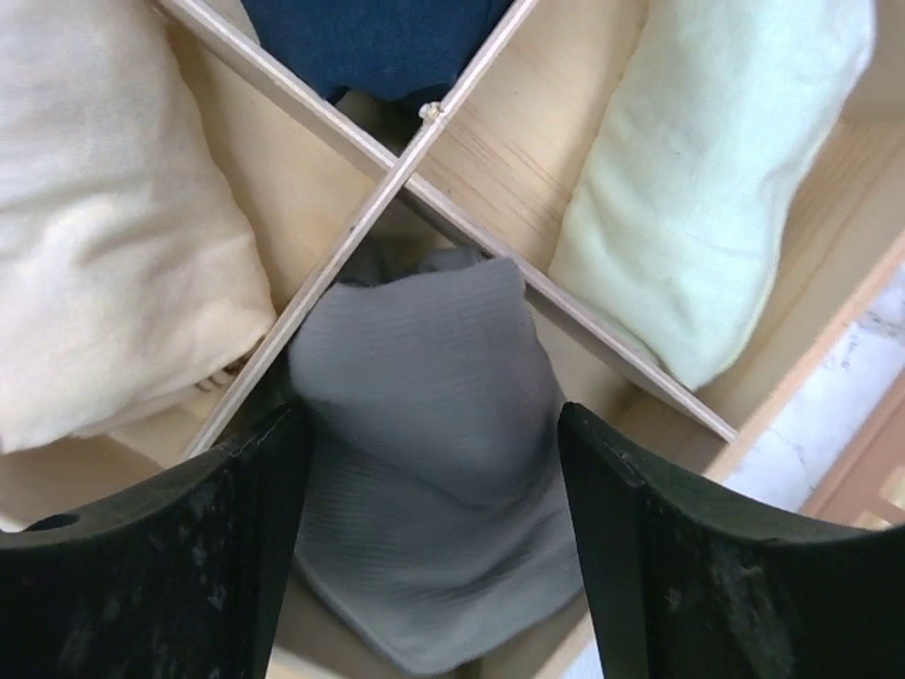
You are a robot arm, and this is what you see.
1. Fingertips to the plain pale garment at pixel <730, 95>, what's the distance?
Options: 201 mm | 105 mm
105 mm
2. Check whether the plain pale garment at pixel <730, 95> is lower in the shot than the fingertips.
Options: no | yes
no
